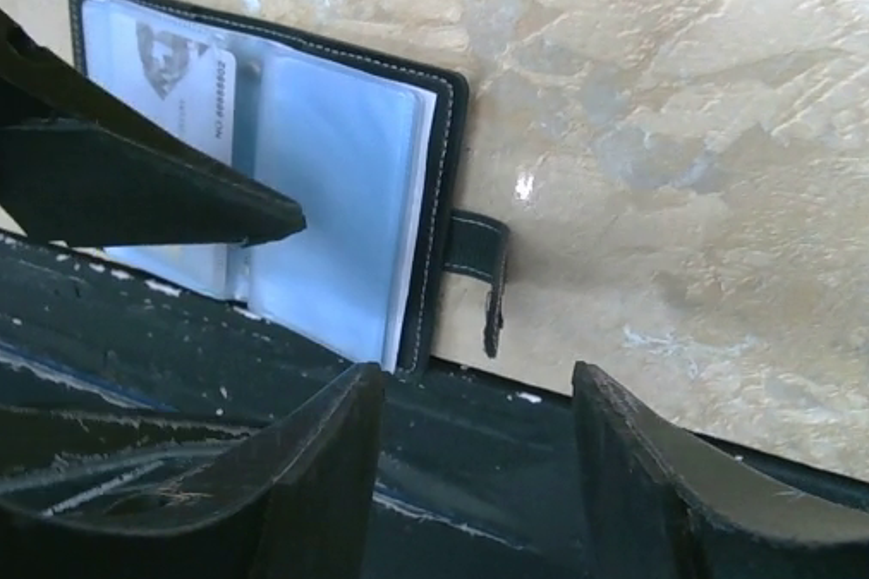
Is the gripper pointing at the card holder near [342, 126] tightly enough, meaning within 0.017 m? no
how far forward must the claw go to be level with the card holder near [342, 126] 8.7 cm
